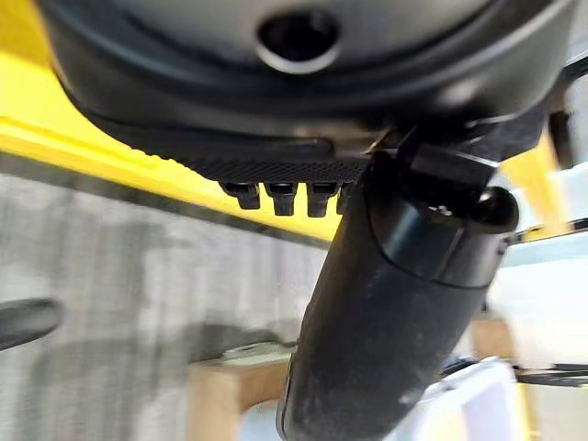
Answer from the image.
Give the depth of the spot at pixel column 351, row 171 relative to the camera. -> 2.9 in from the camera.
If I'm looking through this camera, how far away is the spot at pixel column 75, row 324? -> Around 18.3 in.
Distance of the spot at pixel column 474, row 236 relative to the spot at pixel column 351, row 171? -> Straight line: 1.3 in.
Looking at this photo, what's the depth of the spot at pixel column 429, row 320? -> Close to 2.4 in.
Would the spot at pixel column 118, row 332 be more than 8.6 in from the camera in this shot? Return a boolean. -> true
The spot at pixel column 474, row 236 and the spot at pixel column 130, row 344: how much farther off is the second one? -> By about 18.0 in.
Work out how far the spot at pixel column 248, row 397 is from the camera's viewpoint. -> Approximately 18.7 in.
